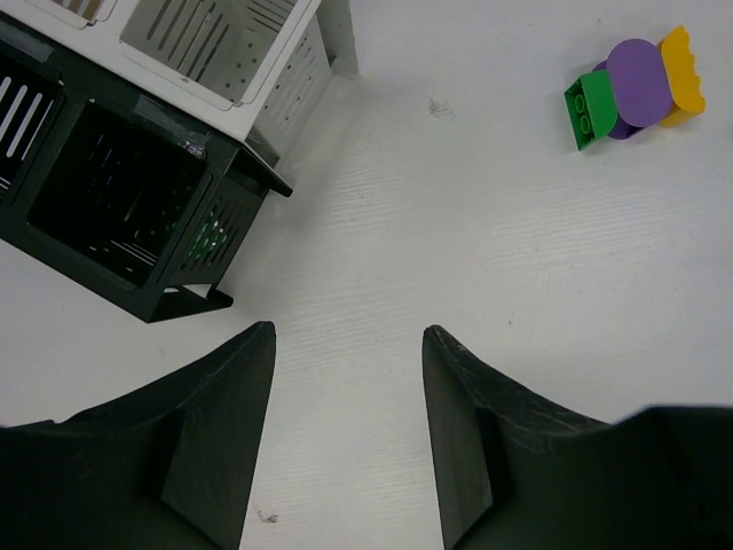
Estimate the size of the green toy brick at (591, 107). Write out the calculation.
Physical span: about 4.6 cm
Opposite edges: (584, 74), (599, 138)
Span in the image = sqrt((599 - 584)^2 + (138 - 74)^2) = 66 px
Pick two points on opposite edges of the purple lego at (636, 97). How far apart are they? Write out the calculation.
Physical span: about 6.2 cm
Opposite edges: (624, 42), (643, 128)
Span in the image = sqrt((643 - 624)^2 + (128 - 42)^2) = 88 px
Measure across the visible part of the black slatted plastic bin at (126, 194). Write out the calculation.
Physical span: about 10.4 cm
Opposite edges: (57, 268), (151, 96)
Span in the image = sqrt((151 - 57)^2 + (268 - 96)^2) = 196 px
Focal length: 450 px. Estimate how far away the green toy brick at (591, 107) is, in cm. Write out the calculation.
Depth = focal length * physical span / span in the image = 450 * 4.6 / 66 = 31.4 cm
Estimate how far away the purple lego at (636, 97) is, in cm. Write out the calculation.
Depth = focal length * physical span / span in the image = 450 * 6.2 / 88 = 31.7 cm
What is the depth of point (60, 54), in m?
0.235
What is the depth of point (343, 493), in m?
0.359
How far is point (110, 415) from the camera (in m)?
0.073
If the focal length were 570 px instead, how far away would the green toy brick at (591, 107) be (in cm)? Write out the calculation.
Depth = focal length * physical span / span in the image = 570 * 4.6 / 66 = 39.7 cm
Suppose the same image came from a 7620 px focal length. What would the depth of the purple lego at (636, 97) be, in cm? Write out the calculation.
Depth = focal length * physical span / span in the image = 7620 * 6.2 / 88 = 536.9 cm
